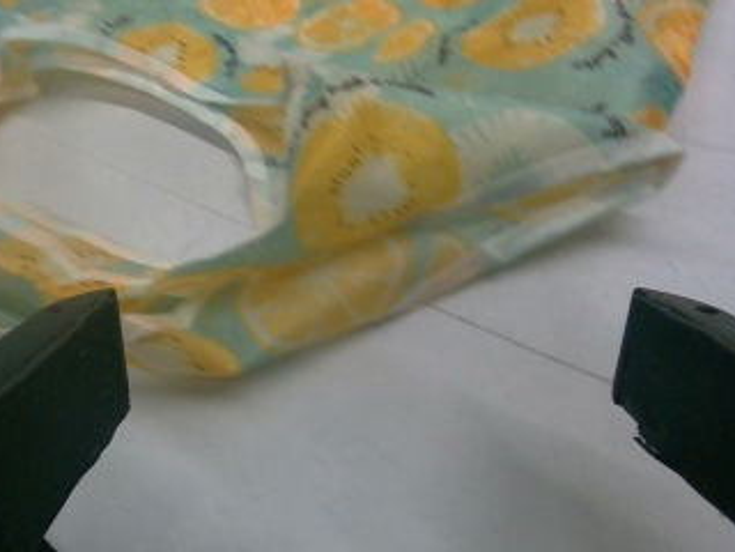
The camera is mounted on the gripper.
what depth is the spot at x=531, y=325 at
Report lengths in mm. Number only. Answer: 144
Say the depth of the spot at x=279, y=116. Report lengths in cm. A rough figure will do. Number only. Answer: 19
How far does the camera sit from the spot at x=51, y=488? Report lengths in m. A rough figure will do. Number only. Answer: 0.06
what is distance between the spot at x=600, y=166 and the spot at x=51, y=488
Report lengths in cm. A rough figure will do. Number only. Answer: 15
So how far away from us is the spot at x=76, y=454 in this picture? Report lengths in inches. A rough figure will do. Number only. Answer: 3
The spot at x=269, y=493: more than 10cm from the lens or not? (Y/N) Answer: Y
